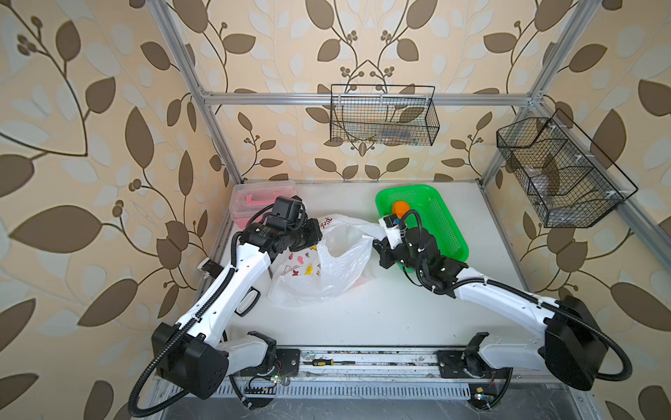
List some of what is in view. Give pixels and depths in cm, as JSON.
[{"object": "screwdriver on rail", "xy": [318, 362], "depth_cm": 74.5}]
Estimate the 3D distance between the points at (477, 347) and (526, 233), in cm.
56.5
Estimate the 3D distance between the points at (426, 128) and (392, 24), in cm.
35.3
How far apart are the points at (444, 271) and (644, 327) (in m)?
0.47
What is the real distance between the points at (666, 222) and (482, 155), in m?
0.65
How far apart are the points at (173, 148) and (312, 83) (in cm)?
51.0
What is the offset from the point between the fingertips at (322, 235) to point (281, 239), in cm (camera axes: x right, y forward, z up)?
-6.5, -24.1, 1.6
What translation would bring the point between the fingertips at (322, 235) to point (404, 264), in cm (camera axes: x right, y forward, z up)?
22.6, -10.6, -6.5
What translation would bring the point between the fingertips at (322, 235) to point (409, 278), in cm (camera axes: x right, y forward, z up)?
24.6, -7.3, -11.1
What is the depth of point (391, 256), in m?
0.71
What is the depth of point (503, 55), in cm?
84.1
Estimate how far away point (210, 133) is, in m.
1.04
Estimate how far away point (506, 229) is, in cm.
111.7
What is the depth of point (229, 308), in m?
0.44
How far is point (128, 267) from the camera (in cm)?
65.0
